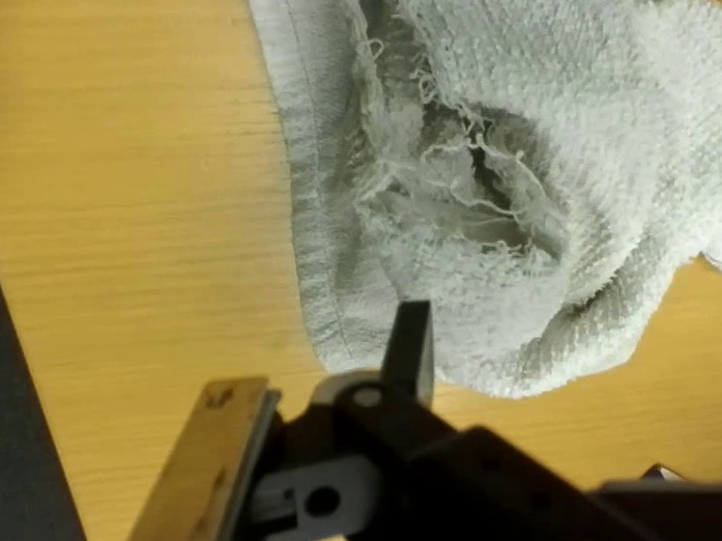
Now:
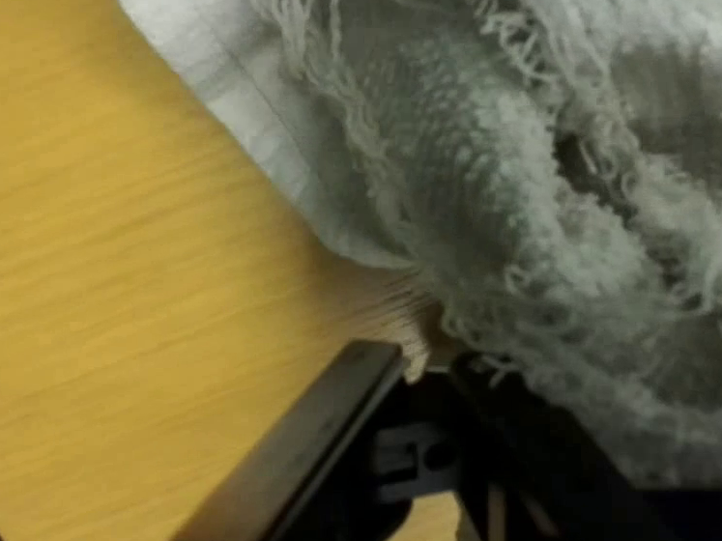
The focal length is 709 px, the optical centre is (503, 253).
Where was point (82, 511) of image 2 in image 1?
[49, 204]
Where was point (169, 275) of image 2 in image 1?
[185, 32]
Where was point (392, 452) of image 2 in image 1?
on the gripper
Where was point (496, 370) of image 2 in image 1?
on the gripper
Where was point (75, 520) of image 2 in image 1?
[41, 209]
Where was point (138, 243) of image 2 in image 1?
out of view
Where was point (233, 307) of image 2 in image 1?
[229, 76]
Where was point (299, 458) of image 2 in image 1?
on the gripper
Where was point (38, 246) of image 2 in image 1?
out of view
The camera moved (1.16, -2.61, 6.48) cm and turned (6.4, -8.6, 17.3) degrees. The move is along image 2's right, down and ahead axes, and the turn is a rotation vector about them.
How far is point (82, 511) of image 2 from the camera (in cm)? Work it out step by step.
In image 1: (49, 204)
Lens distortion: small
With the camera's turn undone = (49, 204) rotated by (-6.4, 8.6, -17.3) degrees = (199, 395)
Shift in x = 199 - 82 = 117 px
Pixels from centre = 199 - 503 = -304 px
Depth = (focal length * move right - pixels from centre * move ahead) / shift = (709 * 1.16 - (-304) * 6.48) / 117 = (822.44 - (-1969.92)) / 117 = 2792.36 / 117 = 23.9 cm
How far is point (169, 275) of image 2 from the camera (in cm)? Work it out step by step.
In image 1: (185, 32)
Lens distortion: small
With the camera's turn undone = (185, 32) rotated by (-6.4, 8.6, -17.3) degrees = (274, 206)
Shift in x = 274 - 169 = 105 px
Pixels from centre = 274 - 503 = -229 px
Depth = (focal length * move right - pixels from centre * move ahead) / shift = (709 * 1.16 - (-229) * 6.48) / 105 = (822.44 - (-1483.92)) / 105 = 2306.36 / 105 = 22.0 cm
